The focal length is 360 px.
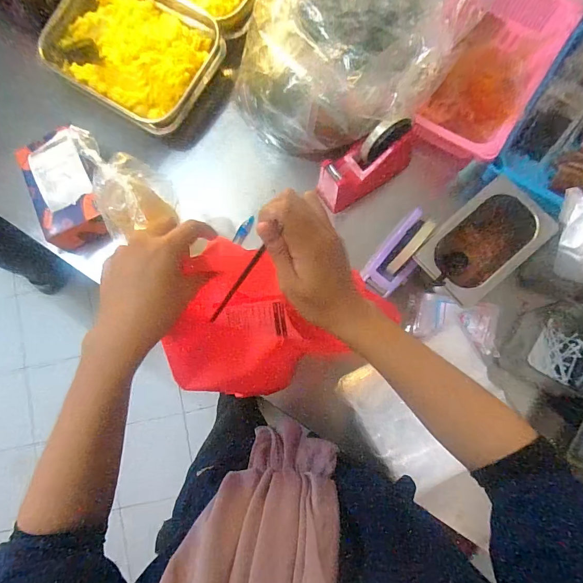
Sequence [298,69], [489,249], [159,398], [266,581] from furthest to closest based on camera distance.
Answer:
[159,398] > [489,249] > [298,69] > [266,581]

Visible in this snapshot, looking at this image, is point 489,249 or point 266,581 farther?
point 489,249

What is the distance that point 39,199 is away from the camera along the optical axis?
57.8cm

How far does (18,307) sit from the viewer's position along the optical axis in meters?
1.372

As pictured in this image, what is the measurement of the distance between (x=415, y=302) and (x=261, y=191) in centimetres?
34.2

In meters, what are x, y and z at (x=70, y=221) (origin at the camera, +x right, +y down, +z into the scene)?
(-0.352, -0.107, 0.576)

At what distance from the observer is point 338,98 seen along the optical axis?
0.518 metres

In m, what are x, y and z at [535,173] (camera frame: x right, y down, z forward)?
(0.399, -0.186, 0.650)

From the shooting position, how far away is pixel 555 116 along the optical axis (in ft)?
2.045

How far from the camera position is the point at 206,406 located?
1331mm

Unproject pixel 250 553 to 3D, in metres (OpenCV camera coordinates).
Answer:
(-0.025, 0.162, 0.204)

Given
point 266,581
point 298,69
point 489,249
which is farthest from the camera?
point 489,249

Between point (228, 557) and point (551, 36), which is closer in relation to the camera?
point (228, 557)

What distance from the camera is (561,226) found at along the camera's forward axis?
1.762 ft

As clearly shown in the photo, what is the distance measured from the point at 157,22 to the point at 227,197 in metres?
0.284

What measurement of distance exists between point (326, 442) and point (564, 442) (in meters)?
0.351

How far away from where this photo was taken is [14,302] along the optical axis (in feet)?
4.548

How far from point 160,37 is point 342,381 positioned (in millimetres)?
622

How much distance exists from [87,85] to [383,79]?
0.462 meters

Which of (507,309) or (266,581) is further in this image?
(507,309)

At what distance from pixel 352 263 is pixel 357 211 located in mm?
94

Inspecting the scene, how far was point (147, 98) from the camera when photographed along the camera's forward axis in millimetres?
625

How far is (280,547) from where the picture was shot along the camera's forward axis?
0.698 feet
